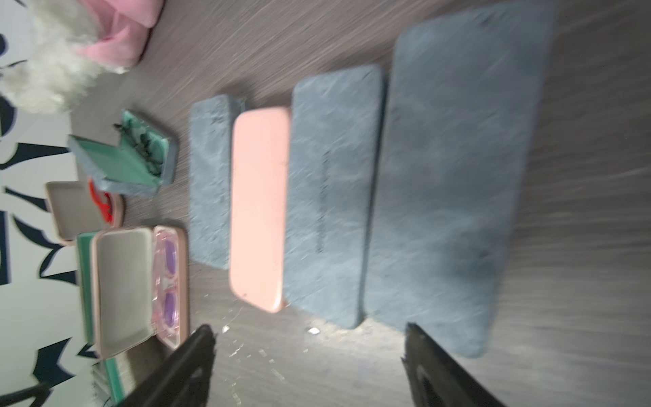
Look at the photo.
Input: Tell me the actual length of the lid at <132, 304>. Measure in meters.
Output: Roughly 0.174m
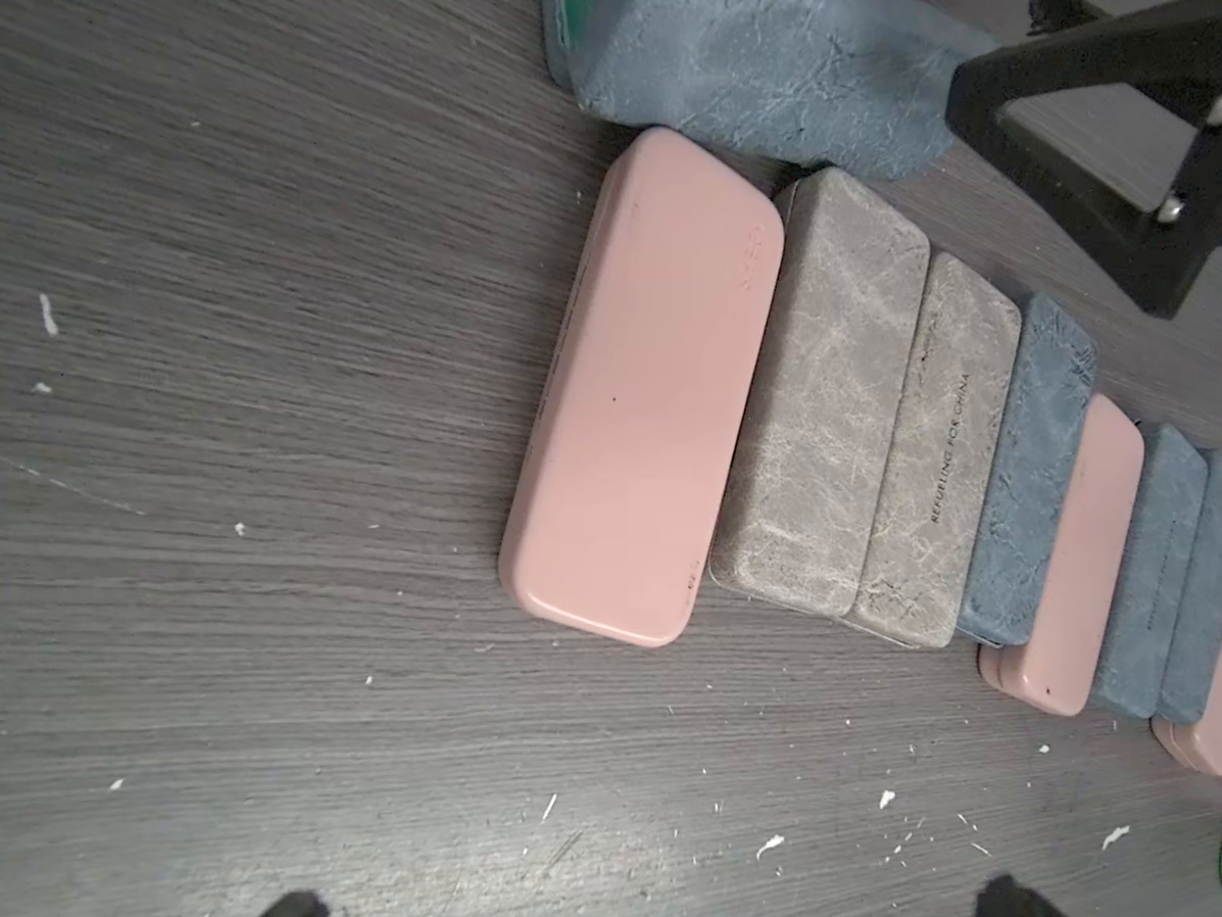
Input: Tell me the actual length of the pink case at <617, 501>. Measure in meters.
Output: Roughly 0.157m
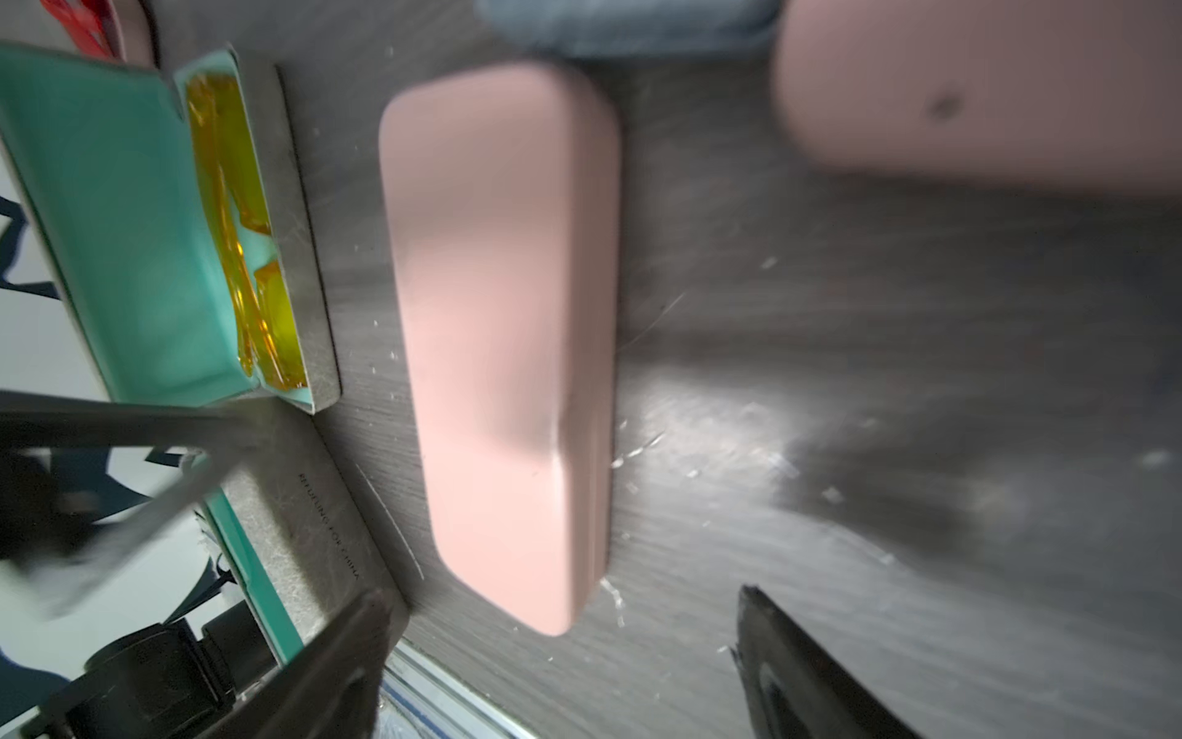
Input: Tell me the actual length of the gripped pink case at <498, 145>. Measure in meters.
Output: Roughly 0.156m
